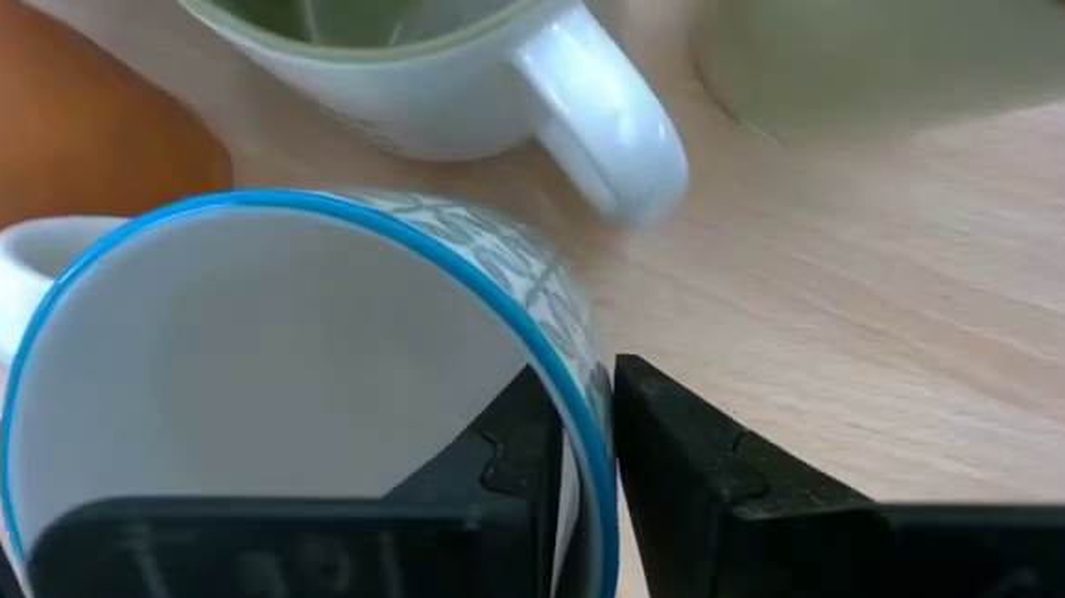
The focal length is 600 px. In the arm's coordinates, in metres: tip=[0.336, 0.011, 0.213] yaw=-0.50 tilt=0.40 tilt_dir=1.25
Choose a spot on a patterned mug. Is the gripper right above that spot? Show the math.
Patterned mug: at (139, 338)
Going straight down, the gripper lands at: (587, 378)
Gap right in the image ≈ -0.076 m
Gap up in the image ≈ 0.008 m
Image right, in the arm's axes = (cos(yaw), sin(yaw)) = (cos(-0.50), sin(-0.50)) = (0.878, -0.479)
Image up, in the arm's axes = (-sin(yaw), cos(yaw)) = (0.479, 0.878)
Move = gap right × image right + gap up × image up = -0.076 × (0.878, -0.479) + 0.008 × (0.479, 0.878) = (-0.063, 0.043) m
New position = tip + move = (0.336, 0.011) + (-0.063, 0.043) = (0.273, 0.054) m
Distance to move = √((-0.063)² + 0.043²) = 0.076 m
Lined up (within 0.02 m)? 0.076 ≥ 0.02, so no
